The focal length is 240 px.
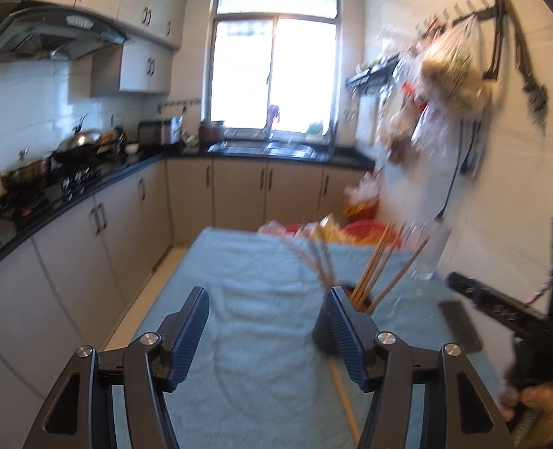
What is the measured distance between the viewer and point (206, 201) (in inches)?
65.01

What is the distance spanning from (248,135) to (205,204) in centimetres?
77.7

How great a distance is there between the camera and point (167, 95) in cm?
178.4

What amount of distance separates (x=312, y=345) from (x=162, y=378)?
0.36 metres

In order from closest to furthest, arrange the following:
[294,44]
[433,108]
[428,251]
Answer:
[428,251], [433,108], [294,44]

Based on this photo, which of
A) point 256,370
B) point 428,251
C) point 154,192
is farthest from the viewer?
point 154,192

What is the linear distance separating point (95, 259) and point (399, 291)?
1.20 metres

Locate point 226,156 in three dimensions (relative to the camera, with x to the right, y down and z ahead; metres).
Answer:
(-0.325, -0.446, 1.502)

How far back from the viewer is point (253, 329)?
0.39 m

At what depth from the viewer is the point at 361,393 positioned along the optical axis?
0.28m

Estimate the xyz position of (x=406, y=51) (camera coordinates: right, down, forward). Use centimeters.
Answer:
(52.5, -69.4, 65.9)

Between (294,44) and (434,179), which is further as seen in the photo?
(294,44)

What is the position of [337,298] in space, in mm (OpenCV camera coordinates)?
(29, 35, 106)

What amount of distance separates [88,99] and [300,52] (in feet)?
5.76

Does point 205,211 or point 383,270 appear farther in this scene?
point 205,211

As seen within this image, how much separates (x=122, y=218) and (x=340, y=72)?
195.6 centimetres

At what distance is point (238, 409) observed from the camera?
249 mm

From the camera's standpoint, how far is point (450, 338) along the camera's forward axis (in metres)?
0.36

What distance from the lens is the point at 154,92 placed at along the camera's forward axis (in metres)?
1.54

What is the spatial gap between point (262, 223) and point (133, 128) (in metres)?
1.47

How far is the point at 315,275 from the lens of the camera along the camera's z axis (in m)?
0.55

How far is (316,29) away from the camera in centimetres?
157.9

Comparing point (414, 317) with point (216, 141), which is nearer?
point (414, 317)
